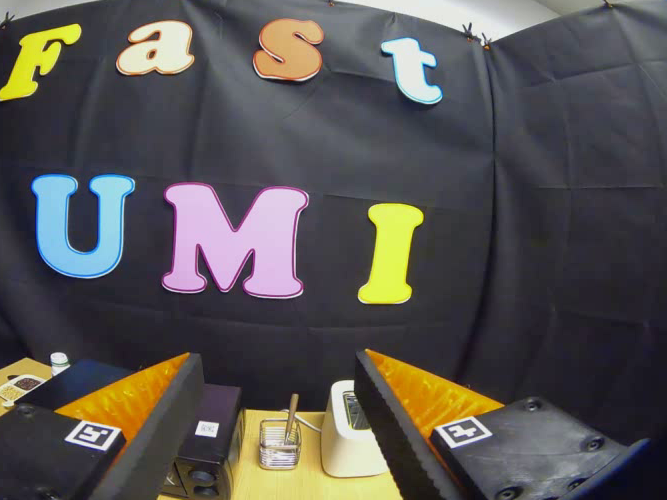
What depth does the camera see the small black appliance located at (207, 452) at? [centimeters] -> 32.8 cm
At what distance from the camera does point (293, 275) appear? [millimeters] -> 835 mm
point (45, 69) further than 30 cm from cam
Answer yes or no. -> Yes
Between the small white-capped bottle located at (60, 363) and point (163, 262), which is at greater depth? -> Point (163, 262)
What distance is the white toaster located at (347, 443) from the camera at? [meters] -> 0.453 m
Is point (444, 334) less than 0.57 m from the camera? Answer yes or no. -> No
